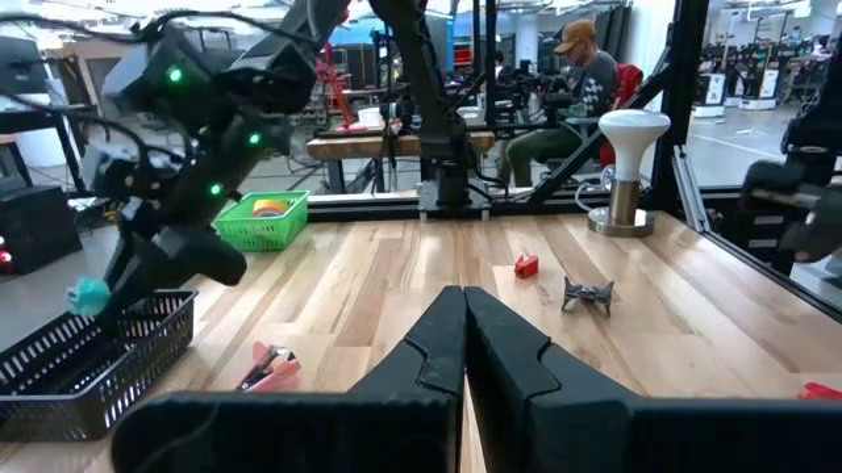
### left or right to line up w/ the pink staple remover?
left

### Vertical misalignment, gripper frame, to the pink staple remover: how much and which way?
down 18.3 cm

### Along the direction of approach, how far does the pink staple remover lie ahead of the tips?
approximately 21.5 cm

